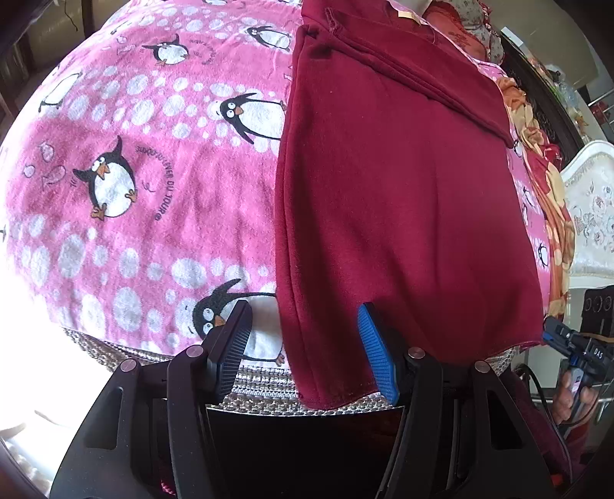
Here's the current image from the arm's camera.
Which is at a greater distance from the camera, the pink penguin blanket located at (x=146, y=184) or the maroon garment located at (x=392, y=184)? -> The farther one is the maroon garment.
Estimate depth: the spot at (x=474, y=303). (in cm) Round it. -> Roughly 17 cm.
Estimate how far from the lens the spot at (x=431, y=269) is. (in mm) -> About 161 mm from the camera.
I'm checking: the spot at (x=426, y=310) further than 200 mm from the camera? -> No
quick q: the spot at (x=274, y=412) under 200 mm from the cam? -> Yes
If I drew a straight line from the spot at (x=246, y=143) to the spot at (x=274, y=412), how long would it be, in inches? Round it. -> 7 in or so.
